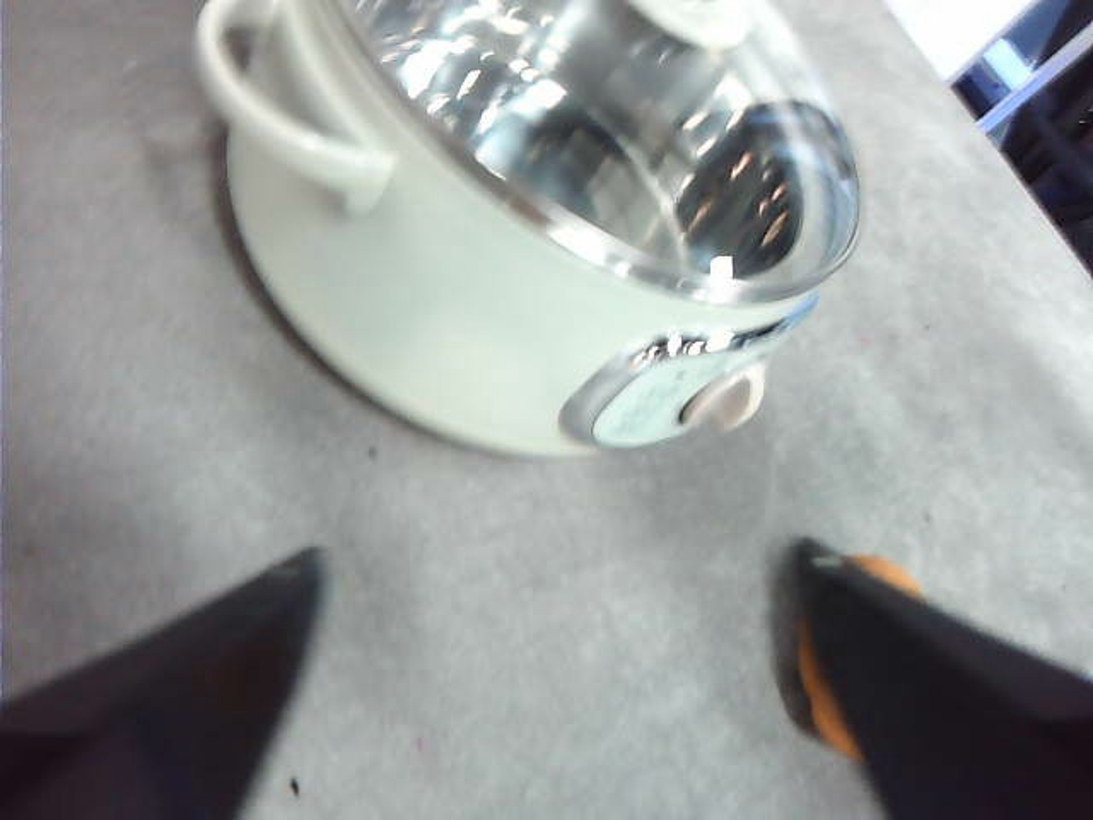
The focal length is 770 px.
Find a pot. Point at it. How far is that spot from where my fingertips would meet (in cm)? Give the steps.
Where the fingertips would meet: at (558, 567), depth ≈ 13.3 cm
Pot: at (460, 308), depth ≈ 25.4 cm
Forward = object depth − fingertip depth = 25.4 − 13.3 = 12.1 cm
Right of the fingertips ≈ -3.2 cm
Down from the fingertips ≈ -6.1 cm
Total distance = √(forward² + right² + down²) = √(12.1² + (-3.2)² + (-6.1)²) = 13.9 cm
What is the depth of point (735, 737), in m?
0.34
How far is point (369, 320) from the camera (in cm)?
27.3
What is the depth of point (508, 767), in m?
0.28
